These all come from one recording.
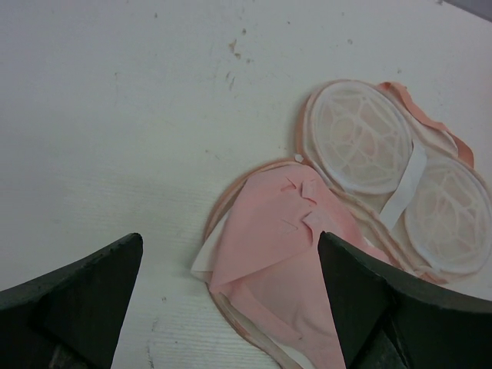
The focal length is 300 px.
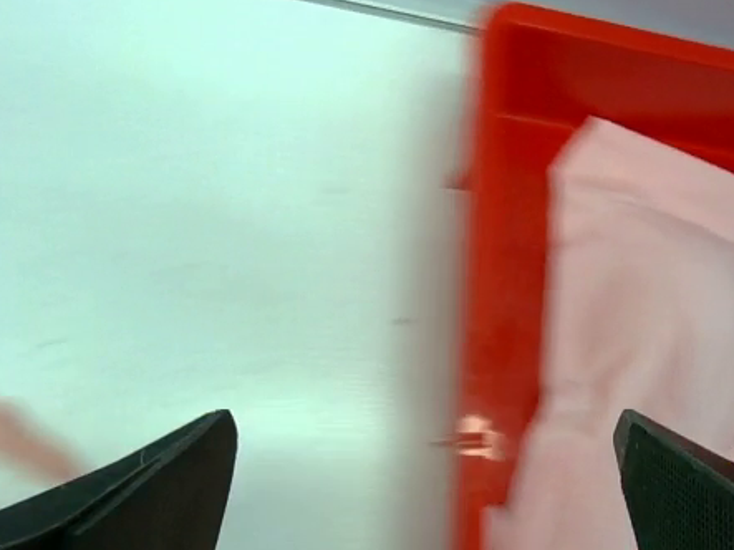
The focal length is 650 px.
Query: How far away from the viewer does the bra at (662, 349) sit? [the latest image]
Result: about 36 centimeters
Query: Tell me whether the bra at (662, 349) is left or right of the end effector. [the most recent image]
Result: right
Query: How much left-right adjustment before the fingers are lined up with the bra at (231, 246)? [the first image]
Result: left: 1 centimeter
